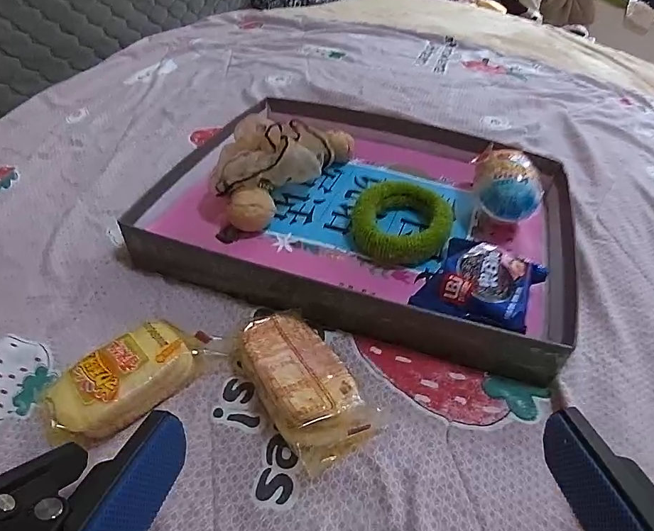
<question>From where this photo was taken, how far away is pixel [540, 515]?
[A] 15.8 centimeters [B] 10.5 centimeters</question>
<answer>[A]</answer>
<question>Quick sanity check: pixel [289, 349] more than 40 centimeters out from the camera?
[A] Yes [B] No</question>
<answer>[B]</answer>
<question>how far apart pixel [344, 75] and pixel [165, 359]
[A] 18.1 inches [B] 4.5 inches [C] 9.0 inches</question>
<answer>[A]</answer>
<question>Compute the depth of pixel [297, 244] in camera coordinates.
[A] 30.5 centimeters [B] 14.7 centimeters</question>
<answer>[A]</answer>
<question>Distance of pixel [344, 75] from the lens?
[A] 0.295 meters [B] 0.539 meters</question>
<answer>[B]</answer>
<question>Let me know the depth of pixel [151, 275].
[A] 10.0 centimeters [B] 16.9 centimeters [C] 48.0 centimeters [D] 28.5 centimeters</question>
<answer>[D]</answer>
